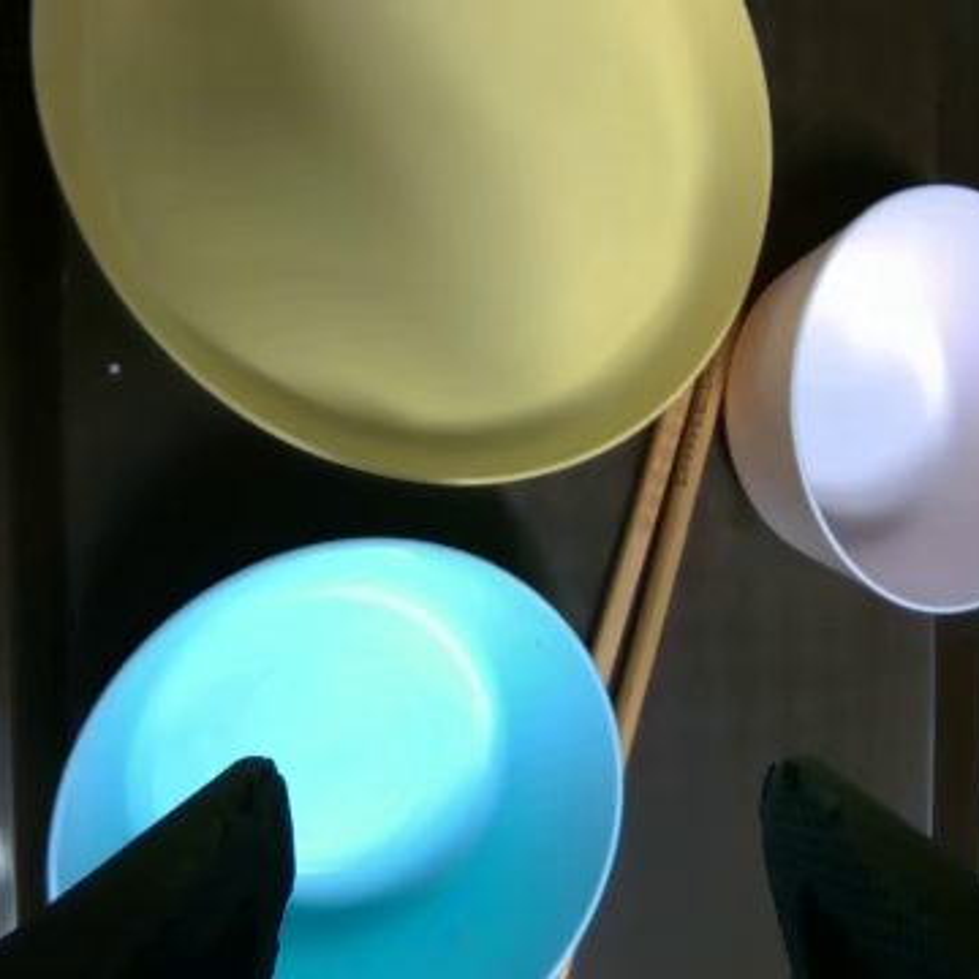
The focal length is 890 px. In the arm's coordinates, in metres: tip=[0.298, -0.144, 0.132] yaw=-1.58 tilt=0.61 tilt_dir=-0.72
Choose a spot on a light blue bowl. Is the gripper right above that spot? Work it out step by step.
Light blue bowl: pixel (371, 662)
Spot straight below the gripper: (285, 620)
Offset right in the image ≈ 0.022 m
Offset up in the image ≈ -0.012 m
Image right, in the arm's axes = (cos(yaw), sin(yaw)) = (cos(-1.58), sin(-1.58)) = (-0.009, -1.000)
Image up, in the arm's axes = (-sin(yaw), cos(yaw)) = (1.000, -0.009)
Move = offset right × image right + offset up × image up = 0.022 × (-0.009, -1.000) + (-0.012) × (1.000, -0.009) = (-0.012, -0.022) m
New position = tip + move = (0.298, -0.144) + (-0.012, -0.022) = (0.286, -0.166) m
Distance to move = √((-0.012)² + (-0.022)²) = 0.025 m
Lined up (within 0.02 m)? 0.025 ≥ 0.02, so no
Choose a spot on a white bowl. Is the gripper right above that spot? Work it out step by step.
White bowl: pixel (909, 398)
Spot straight below the gripper: (285, 620)
Offset right in the image ≈ 0.201 m
Offset up in the image ≈ 0.065 m
Image right, in the arm's axes = (cos(yaw), sin(yaw)) = (cos(-1.58), sin(-1.58)) = (-0.009, -1.000)
Image up, in the arm's axes = (-sin(yaw), cos(yaw)) = (1.000, -0.009)
Move = offset right × image right + offset up × image up = 0.201 × (-0.009, -1.000) + 0.065 × (1.000, -0.009) = (0.063, -0.202) m
New position = tip + move = (0.298, -0.144) + (0.063, -0.202) = (0.361, -0.346) m
Distance to move = √(0.063² + (-0.202)²) = 0.212 m
Lined up (within 0.02 m)? 0.212 ≥ 0.02, so no
